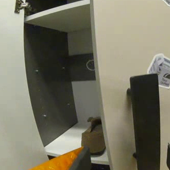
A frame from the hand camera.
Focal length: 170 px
Estimate depth: pixel 23,84.
1. 0.802 m
2. 0.427 m
3. 0.121 m
4. 0.227 m
=> 2
Estimate depth: pixel 21,75.
1. 0.903 m
2. 0.423 m
=> 2
Estimate depth: pixel 64,25.
1. 0.542 m
2. 0.345 m
3. 1.338 m
4. 0.851 m
=> 1
